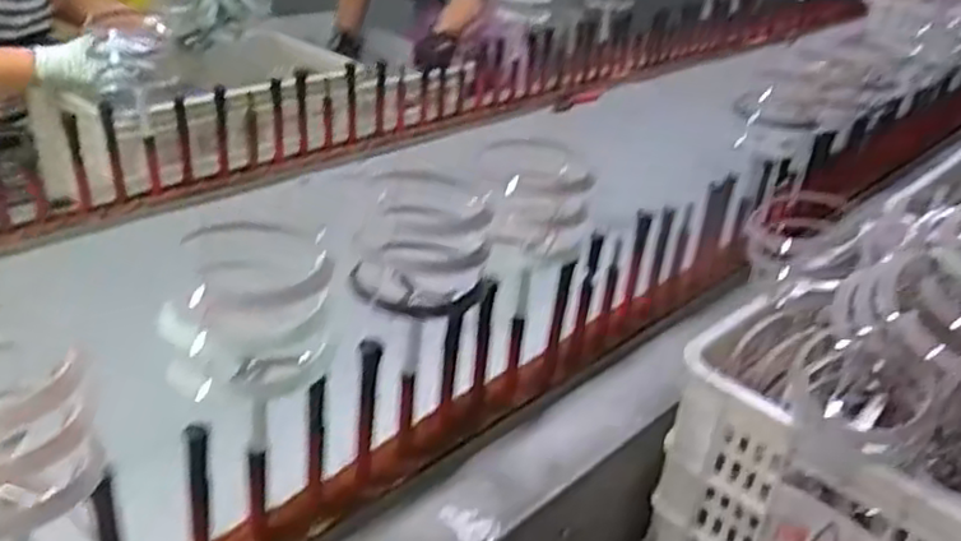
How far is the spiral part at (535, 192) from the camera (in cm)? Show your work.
Endpoints: (535, 138), (536, 258)
Real size ≈ 11.2 cm
Size in pixels = √((536 - 535)² + (258 - 138)²) = 120 px
Focal length ≈ 830 px
Depth = focal length · real size / size in pixels = 830 · 11.2 / 120 = 77.5 cm
